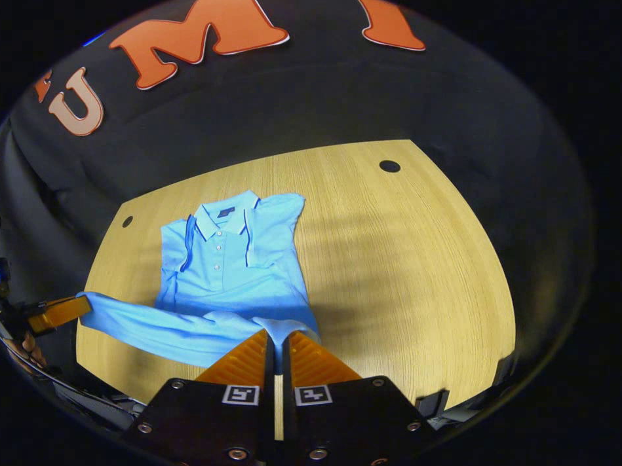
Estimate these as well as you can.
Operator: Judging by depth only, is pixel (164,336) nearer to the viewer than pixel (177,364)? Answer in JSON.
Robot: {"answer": true}
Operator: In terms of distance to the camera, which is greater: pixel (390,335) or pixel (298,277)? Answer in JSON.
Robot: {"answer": "pixel (298,277)"}
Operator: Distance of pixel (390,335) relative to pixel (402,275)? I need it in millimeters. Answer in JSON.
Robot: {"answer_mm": 110}
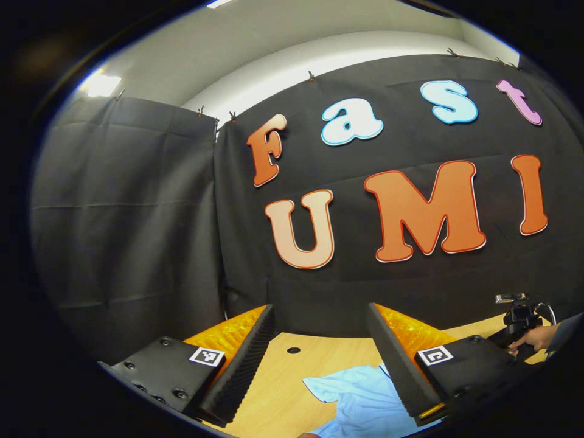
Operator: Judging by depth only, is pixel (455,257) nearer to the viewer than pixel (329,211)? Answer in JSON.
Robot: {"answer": true}
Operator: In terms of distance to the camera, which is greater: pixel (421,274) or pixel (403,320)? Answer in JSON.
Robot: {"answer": "pixel (421,274)"}
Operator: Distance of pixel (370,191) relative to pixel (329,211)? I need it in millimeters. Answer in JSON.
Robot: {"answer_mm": 166}
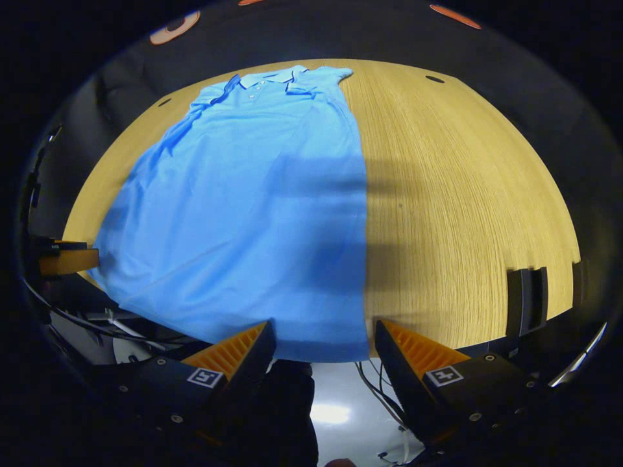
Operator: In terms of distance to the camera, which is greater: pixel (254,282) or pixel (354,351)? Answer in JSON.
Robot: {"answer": "pixel (254,282)"}
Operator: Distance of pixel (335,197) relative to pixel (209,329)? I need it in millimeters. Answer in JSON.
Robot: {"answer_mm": 167}
